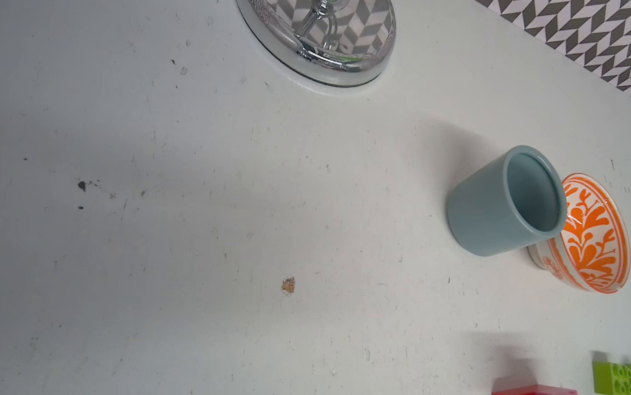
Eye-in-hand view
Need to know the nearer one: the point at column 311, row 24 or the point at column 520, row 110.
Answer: The point at column 311, row 24 is the nearer one.
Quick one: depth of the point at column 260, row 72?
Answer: 277 millimeters or so.
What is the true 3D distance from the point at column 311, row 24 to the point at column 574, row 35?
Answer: Straight line: 446 millimeters.
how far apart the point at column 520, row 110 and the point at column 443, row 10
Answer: That's roughly 155 millimeters.
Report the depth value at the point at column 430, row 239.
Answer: Depth: 266 millimeters.
